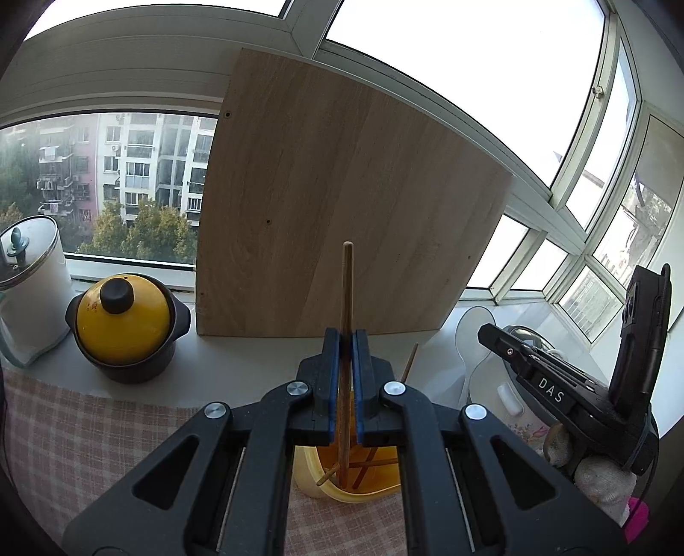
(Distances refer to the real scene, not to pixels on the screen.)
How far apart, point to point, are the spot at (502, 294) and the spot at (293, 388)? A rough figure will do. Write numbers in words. one hundred centimetres
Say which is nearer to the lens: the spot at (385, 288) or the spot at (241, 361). the spot at (241, 361)
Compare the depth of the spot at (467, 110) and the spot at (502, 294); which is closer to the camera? the spot at (467, 110)
